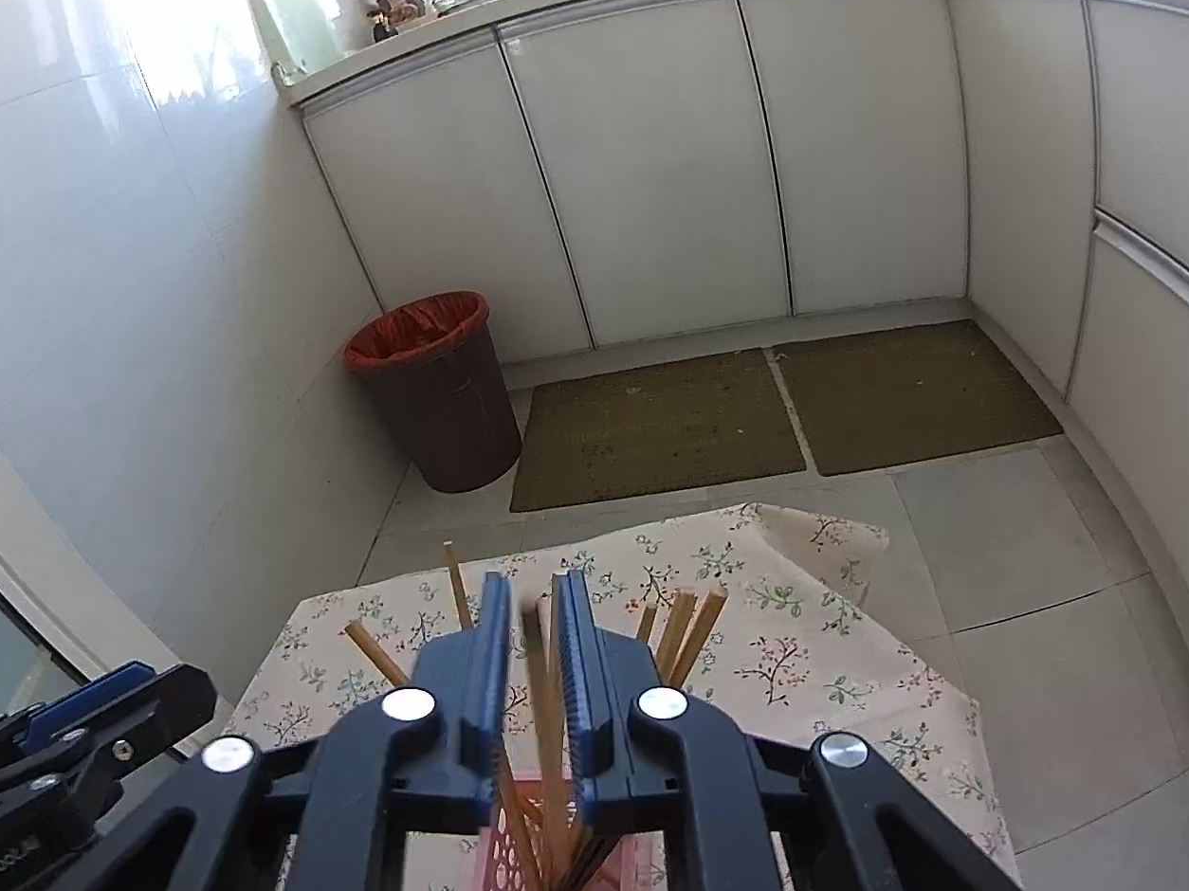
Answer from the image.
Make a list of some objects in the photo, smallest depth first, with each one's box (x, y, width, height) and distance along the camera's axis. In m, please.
brown trash can: [344, 291, 177, 202]; 0.887 m
brown floor mat: [776, 320, 285, 155]; 0.911 m
white kitchen cabinet: [303, 34, 287, 328]; 0.945 m
brown floor mat: [511, 350, 293, 162]; 1.000 m

